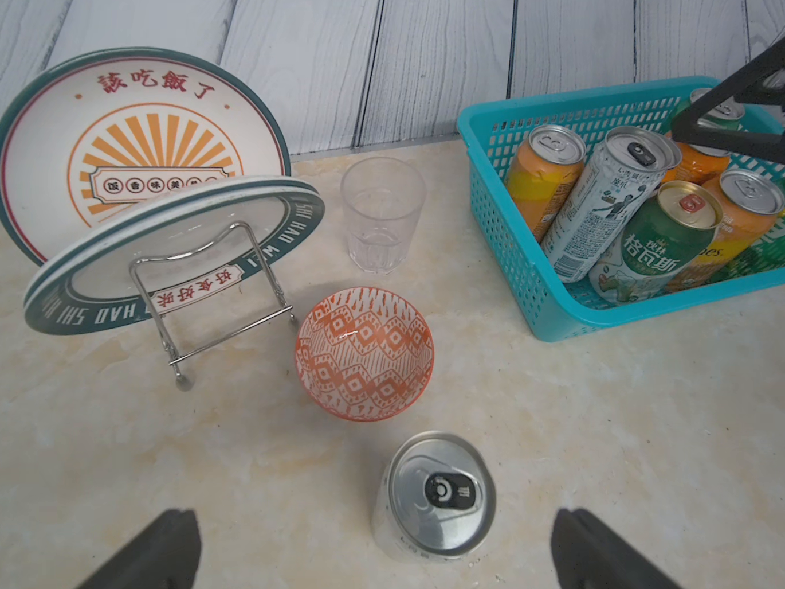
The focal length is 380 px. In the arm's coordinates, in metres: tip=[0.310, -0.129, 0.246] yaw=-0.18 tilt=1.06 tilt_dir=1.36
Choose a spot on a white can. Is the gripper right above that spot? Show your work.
White can: at (436, 494)
Going straight down, the gripper lands at: (347, 557)
Gap right in the picture ≈ 0.040 m
Gap up in the picture ≈ 0.020 m
Picture right, in the arm's axes = (cos(yaw), sin(yaw)) = (cos(-0.18), sin(-0.18)) = (0.984, -0.179)
Picture up, in the arm's axes = (-sin(yaw), cos(yaw)) = (0.179, 0.984)
Move = gap right × picture right + gap up × picture up = 0.040 × (0.984, -0.179) + 0.020 × (0.179, 0.984) = (0.043, 0.013) m
New position = tip + move = (0.310, -0.129) + (0.043, 0.013) = (0.353, -0.116) m
Length of the move = √(0.043² + 0.013²) = 0.045 m
Lined up (within 0.02 m)? 0.045 ≥ 0.02, so no
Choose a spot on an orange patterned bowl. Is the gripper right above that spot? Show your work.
Orange patterned bowl: at (364, 354)
Going straight down, the gripper lands at: (347, 557)
Gap right in the picture ≈ 0.013 m
Gap up in the picture ≈ 0.152 m
Picture right, in the arm's axes = (cos(yaw), sin(yaw)) = (cos(-0.18), sin(-0.18)) = (0.984, -0.179)
Picture up, in the arm's axes = (-sin(yaw), cos(yaw)) = (0.179, 0.984)
Move = gap right × picture right + gap up × picture up = 0.013 × (0.984, -0.179) + 0.152 × (0.179, 0.984) = (0.040, 0.147) m
New position = tip + move = (0.310, -0.129) + (0.040, 0.147) = (0.350, 0.018) m
Length of the move = √(0.040² + 0.147²) = 0.152 m
Lined up (within 0.02 m)? 0.152 ≥ 0.02, so no
